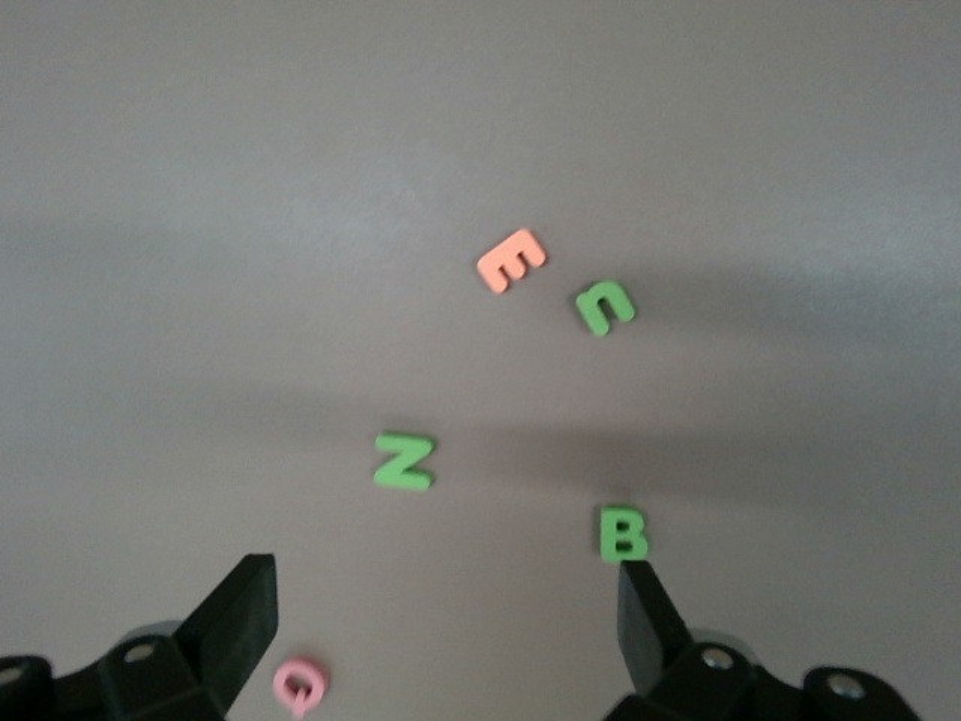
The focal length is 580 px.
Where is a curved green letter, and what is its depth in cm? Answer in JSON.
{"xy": [607, 292], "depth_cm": 29.4}
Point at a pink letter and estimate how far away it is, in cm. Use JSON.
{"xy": [301, 684], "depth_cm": 36.4}
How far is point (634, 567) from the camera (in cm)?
14.3
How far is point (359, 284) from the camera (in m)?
0.315
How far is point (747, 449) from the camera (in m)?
0.308
